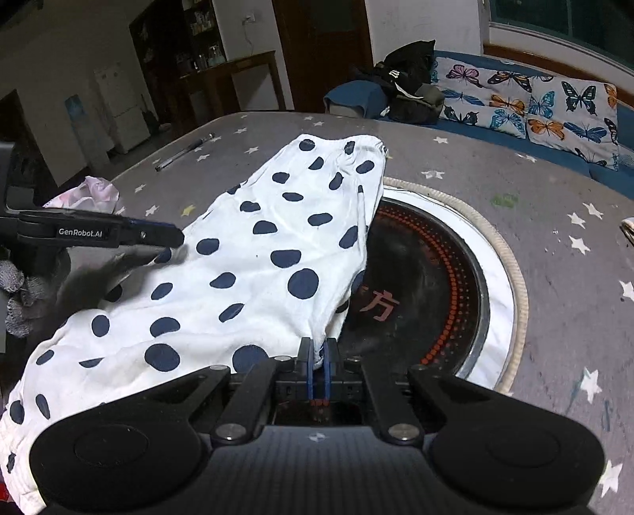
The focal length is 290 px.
Input: What distance separates the spot at pixel (197, 273) from the camera? Tell me briefly.
Output: Maybe 19.9 cm.
Input: Could you check which is nearer to the camera, the spot at pixel (193, 55) or the spot at pixel (289, 288)? Tell me briefly.
Output: The spot at pixel (289, 288).
Input: what is distance of the spot at pixel (337, 185) to the camera
Tell me briefly.
Output: Around 23.5 cm.
Input: Checking: how far is the spot at pixel (393, 90) from my camera right now? Answer in a sentence.
Output: Its depth is about 120.6 cm.
Input: distance camera the spot at pixel (487, 102)
Tell me briefly.
Output: Roughly 114.7 cm.
Input: What's the distance from my viewpoint to the spot at pixel (262, 75)? Tell me briefly.
Output: Approximately 232.9 cm.
Input: Can you measure the spot at pixel (262, 75) to the spot at pixel (393, 90)? Tell me briefly.
Output: ~176.1 cm
